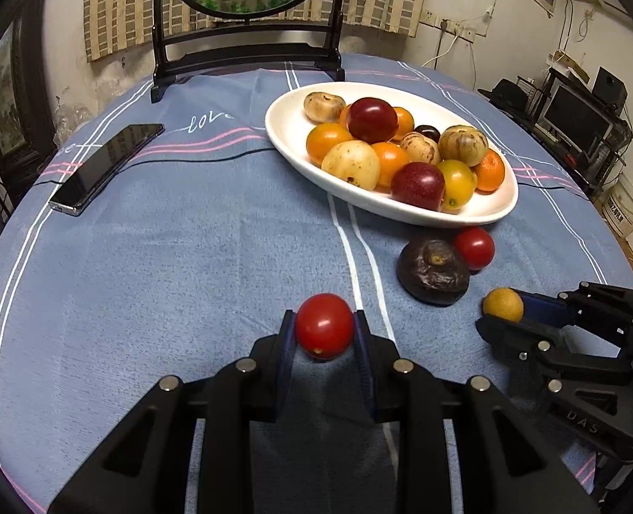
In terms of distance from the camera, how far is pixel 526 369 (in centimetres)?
11.5

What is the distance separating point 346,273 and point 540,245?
206 millimetres

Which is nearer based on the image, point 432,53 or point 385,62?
point 385,62

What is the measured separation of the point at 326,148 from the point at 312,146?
12 millimetres

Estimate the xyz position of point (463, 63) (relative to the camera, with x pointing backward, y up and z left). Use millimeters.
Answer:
(-882, 995, -753)

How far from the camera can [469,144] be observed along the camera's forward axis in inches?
6.46

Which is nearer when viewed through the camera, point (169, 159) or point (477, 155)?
point (477, 155)

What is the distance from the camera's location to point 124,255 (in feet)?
0.468

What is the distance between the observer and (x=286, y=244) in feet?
0.523

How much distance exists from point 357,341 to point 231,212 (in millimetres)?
123

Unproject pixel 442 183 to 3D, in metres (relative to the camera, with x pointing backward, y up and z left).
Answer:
(-0.149, 0.047, -0.082)

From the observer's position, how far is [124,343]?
4.29 inches

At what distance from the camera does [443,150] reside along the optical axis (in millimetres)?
182

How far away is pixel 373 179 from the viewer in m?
0.156

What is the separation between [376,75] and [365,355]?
21.01 inches

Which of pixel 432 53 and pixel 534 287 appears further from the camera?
pixel 432 53

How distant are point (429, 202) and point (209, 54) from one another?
481mm

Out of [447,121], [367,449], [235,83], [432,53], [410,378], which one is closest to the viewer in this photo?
[410,378]

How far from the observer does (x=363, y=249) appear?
162 millimetres

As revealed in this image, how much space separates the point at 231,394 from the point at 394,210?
0.418 feet

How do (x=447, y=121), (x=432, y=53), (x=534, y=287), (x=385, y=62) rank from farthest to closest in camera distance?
(x=432, y=53) → (x=385, y=62) → (x=447, y=121) → (x=534, y=287)

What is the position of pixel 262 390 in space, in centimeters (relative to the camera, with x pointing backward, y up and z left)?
(-7.1, -4.1, 1.7)

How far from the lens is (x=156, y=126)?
0.240m
